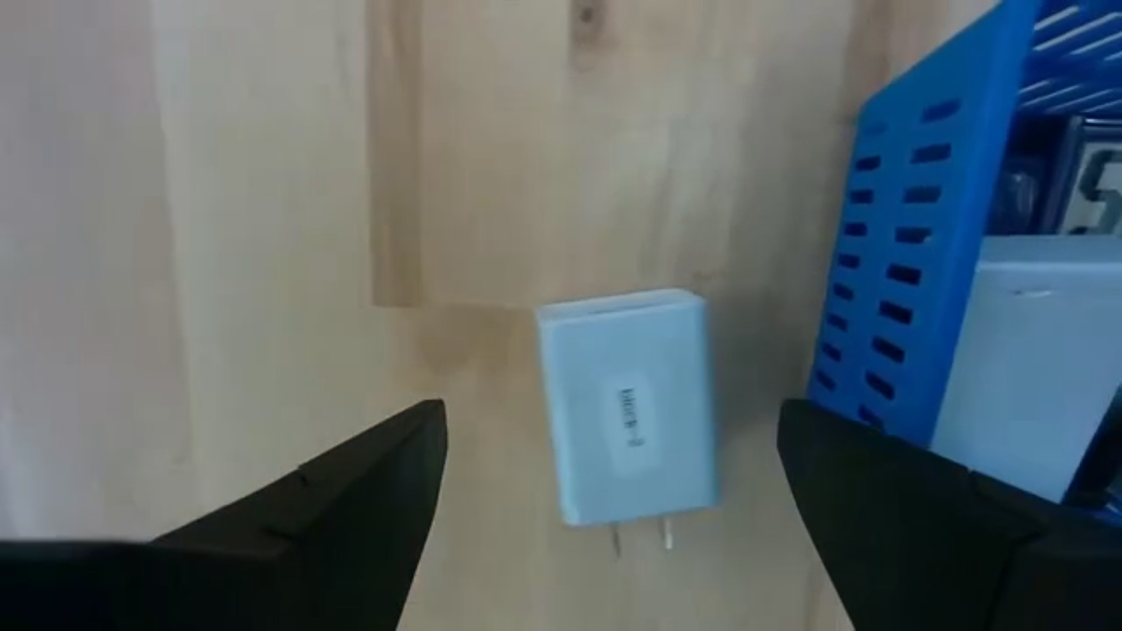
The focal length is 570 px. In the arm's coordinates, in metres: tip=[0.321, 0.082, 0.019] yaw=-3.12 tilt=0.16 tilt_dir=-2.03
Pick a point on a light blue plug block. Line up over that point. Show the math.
Light blue plug block: pixel (626, 426)
Going straight down, the gripper lands at: (610, 400)
Gap right in the picture ≈ 0.004 m
Gap up in the picture ≈ -0.006 m
Picture right, in the arm's axes = (cos(yaw), sin(yaw)) = (cos(-3.12), sin(-3.12)) = (-1.000, -0.022)
Picture up, in the arm's axes = (-sin(yaw), cos(yaw)) = (0.022, -1.000)
Move = gap right × picture right + gap up × picture up = 0.004 × (-1.000, -0.022) + (-0.006) × (0.022, -1.000) = (-0.004, 0.006) m
New position = tip + move = (0.321, 0.082) + (-0.004, 0.006) = (0.317, 0.088) m
Length of the move = √((-0.004)² + 0.006²) = 0.007 m
Lined up before moving (within 0.02 m)? 0.007 < 0.02, so yes
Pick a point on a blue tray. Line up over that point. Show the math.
Blue tray: pixel (912, 263)
Going straight down, the gripper lands at: (610, 400)
Gap right in the picture ≈ 0.048 m
Gap up in the picture ≈ 0.031 m
Picture right, in the arm's axes = (cos(yaw), sin(yaw)) = (cos(-3.12), sin(-3.12)) = (-1.000, -0.022)
Picture up, in the arm's axes = (-sin(yaw), cos(yaw)) = (0.022, -1.000)
Move = gap right × picture right + gap up × picture up = 0.048 × (-1.000, -0.022) + 0.031 × (0.022, -1.000) = (-0.047, -0.032) m
New position = tip + move = (0.321, 0.082) + (-0.047, -0.032) = (0.274, 0.050) m
Length of the move = √((-0.047)² + (-0.032)²) = 0.057 m
Lined up before moving (within 0.02 m)? 0.057 ≥ 0.02, so no
